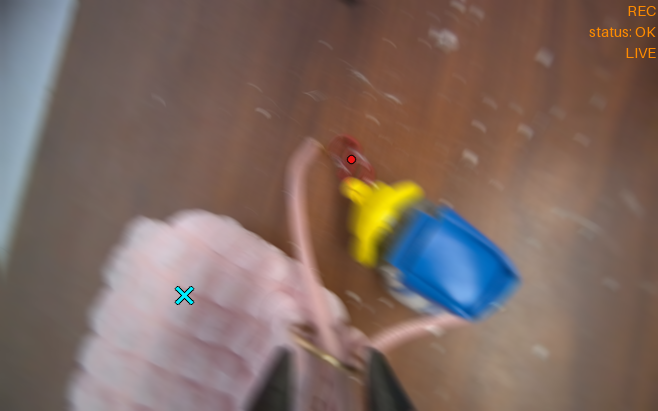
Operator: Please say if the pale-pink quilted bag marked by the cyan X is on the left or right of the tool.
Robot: left
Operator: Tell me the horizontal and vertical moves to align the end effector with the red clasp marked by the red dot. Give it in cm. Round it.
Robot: 2 centimetres right; 4 centimetres up
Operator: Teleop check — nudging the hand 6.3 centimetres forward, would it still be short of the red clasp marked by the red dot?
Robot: yep
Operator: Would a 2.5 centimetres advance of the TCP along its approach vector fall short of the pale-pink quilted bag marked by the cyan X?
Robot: yep
